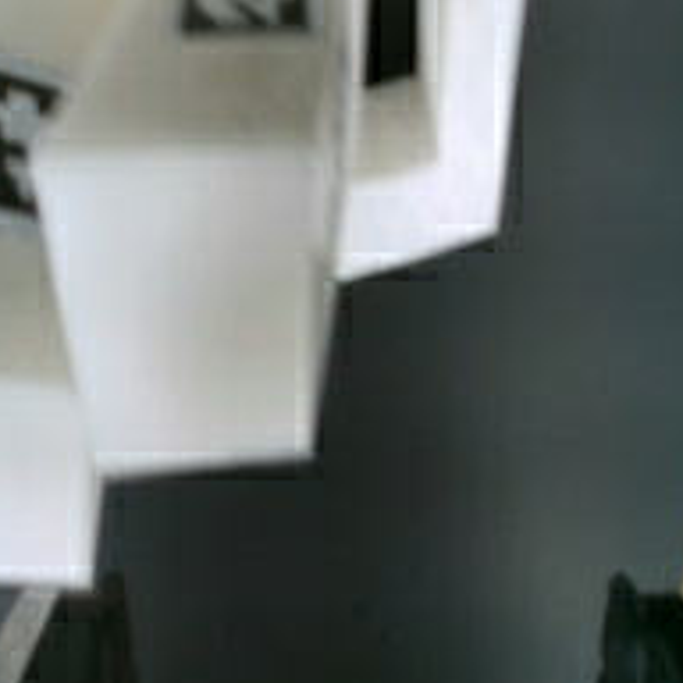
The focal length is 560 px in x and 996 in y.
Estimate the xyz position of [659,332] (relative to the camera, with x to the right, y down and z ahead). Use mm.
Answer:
(139, -2, 249)

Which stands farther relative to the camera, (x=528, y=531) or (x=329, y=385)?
(x=528, y=531)

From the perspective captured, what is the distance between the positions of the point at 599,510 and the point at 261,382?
25.9cm

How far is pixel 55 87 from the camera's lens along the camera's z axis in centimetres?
11.7

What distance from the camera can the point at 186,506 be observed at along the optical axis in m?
0.250

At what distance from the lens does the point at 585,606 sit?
1.092 ft

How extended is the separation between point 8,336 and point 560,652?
336 millimetres

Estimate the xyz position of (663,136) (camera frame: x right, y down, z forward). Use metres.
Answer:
(0.117, -0.042, 0.207)

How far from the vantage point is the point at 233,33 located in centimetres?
8.4

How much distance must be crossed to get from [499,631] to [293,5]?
29.0 centimetres

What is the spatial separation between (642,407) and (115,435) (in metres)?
0.252

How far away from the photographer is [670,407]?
0.271m

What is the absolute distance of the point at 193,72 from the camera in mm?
79

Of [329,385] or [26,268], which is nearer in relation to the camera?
[26,268]

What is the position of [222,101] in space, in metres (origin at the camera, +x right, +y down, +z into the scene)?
(-0.016, -0.018, 0.076)

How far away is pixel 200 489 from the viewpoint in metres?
0.247

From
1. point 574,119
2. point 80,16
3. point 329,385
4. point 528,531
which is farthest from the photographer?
point 528,531

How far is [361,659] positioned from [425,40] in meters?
0.220

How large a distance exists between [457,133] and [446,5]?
23 millimetres

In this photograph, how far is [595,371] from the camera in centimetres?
25.3

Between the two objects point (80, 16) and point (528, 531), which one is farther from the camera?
point (528, 531)

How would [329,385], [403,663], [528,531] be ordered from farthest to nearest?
[403,663], [528,531], [329,385]

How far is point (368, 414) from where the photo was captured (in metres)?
0.243
